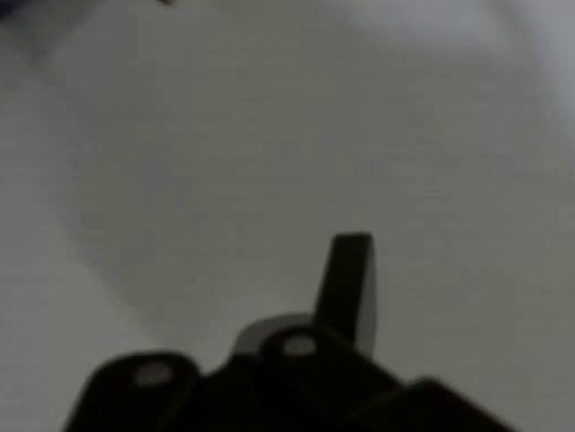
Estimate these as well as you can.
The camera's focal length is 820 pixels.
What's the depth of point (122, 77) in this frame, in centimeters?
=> Approximately 46.7 centimeters.
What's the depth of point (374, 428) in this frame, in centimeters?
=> Approximately 9.2 centimeters.
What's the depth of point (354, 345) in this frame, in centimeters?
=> Approximately 12.8 centimeters.
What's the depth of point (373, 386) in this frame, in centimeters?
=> Approximately 10.6 centimeters.
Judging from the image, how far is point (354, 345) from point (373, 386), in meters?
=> Approximately 0.022 meters.
